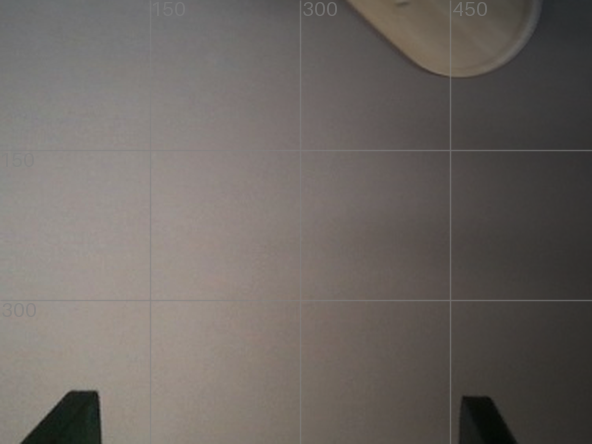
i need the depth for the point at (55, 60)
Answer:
55.1 cm
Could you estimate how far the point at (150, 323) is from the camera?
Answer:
62.9 cm
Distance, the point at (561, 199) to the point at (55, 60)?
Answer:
49.4 cm
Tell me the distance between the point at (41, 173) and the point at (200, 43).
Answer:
19.6 cm
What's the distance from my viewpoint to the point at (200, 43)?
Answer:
54.6 cm
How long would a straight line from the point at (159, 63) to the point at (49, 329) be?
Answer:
29.3 cm
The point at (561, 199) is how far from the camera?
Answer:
58.9 cm
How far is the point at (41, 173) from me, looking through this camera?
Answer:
58.2 cm
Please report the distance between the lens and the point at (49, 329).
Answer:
63.1 cm
